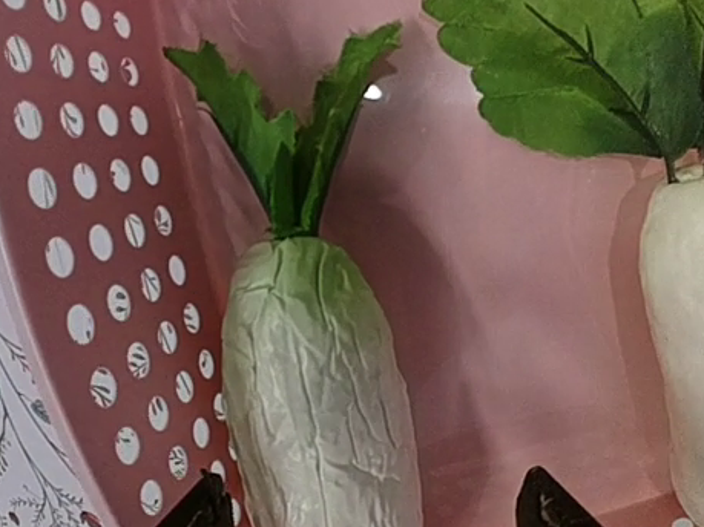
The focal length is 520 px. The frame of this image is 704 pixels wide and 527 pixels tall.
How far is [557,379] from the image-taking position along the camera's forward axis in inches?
6.46

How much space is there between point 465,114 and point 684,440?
121mm

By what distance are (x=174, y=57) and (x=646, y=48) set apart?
5.00 inches

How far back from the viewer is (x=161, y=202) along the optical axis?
141 mm

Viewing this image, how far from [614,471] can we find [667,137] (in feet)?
0.407

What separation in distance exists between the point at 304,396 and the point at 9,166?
0.273ft

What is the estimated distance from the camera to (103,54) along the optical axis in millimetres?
118

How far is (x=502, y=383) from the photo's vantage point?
6.56 inches

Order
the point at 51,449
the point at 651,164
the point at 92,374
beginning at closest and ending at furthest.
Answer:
the point at 92,374, the point at 651,164, the point at 51,449

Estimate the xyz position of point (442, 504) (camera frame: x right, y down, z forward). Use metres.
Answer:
(0.033, 0.091, 0.180)

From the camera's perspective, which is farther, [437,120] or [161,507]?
[437,120]

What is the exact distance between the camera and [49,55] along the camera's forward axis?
98 mm

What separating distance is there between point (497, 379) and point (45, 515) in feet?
0.734

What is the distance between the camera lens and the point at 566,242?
0.153 meters

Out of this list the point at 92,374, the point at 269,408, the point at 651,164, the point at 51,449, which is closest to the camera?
the point at 92,374

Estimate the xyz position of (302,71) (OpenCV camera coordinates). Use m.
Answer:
(-0.015, -0.058, 0.150)

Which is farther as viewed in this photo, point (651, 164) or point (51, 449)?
point (51, 449)

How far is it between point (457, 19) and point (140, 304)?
0.115m

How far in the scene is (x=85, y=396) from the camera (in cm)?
9.8

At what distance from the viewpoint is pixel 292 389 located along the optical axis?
122 millimetres

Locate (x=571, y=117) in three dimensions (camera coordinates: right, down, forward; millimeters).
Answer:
(63, -41, 136)

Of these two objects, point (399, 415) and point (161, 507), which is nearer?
point (161, 507)

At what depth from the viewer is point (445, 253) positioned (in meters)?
0.158
